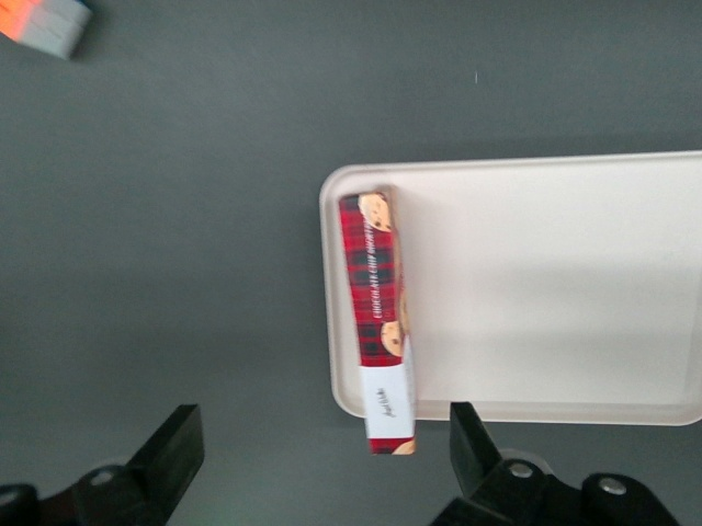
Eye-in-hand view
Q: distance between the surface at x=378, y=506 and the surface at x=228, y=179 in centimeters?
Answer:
It comes to 40.7 cm.
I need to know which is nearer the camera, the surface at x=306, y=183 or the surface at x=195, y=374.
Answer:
The surface at x=306, y=183 is closer.
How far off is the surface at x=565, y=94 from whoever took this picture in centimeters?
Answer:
36.8 cm.
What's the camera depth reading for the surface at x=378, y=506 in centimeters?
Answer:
I'd say 49.8 cm.
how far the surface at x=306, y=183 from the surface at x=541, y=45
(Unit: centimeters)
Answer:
About 23.9 cm, straight-line.
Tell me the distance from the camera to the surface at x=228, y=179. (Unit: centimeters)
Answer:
About 42.3 cm from the camera.
